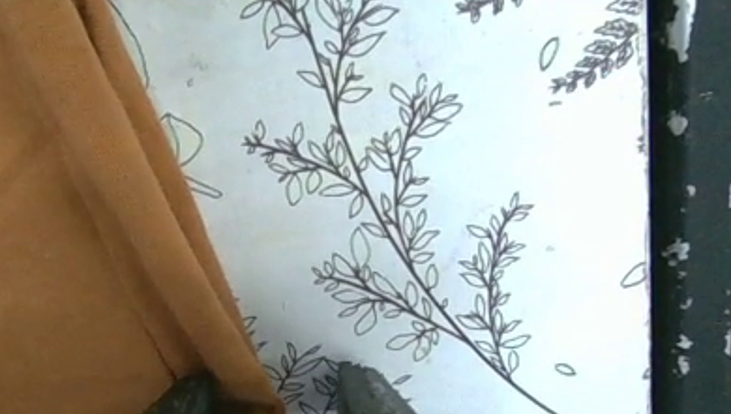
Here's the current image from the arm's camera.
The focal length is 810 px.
(1) What distance separates the spot at pixel (89, 40) from the camera?
Solution: approximately 12.1 cm
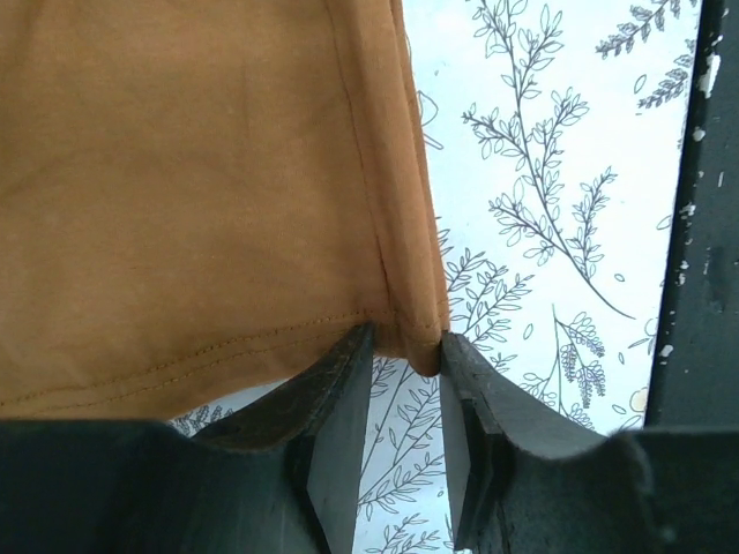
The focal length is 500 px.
(2) What distance separates the spot at pixel (387, 65) from the camera?
Solution: approximately 12.2 cm
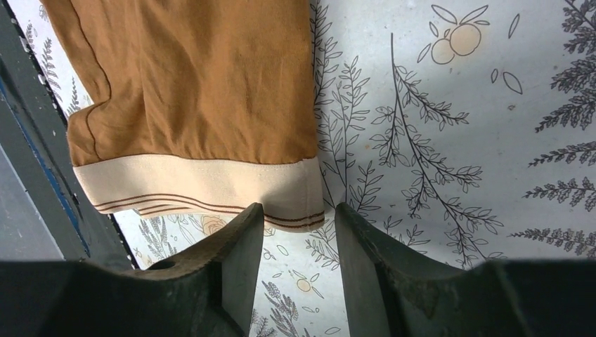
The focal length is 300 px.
(3) What distance separates the spot at pixel (187, 126) from the camera?
Solution: approximately 15.7 cm
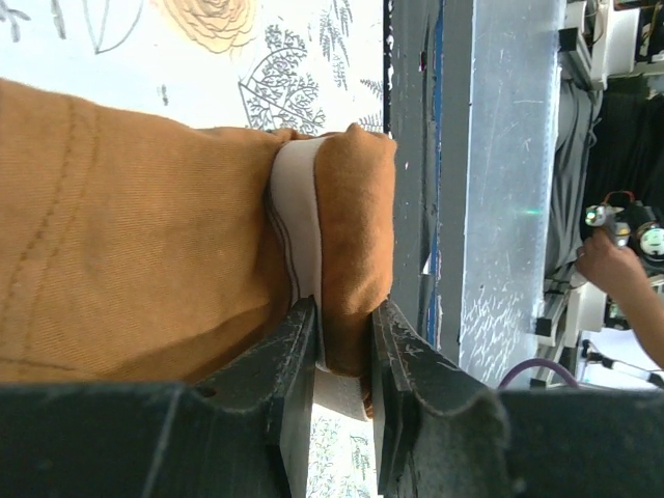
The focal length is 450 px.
(4) What distance separates the spot at pixel (194, 295) from the camera?
Solution: approximately 12.0 cm
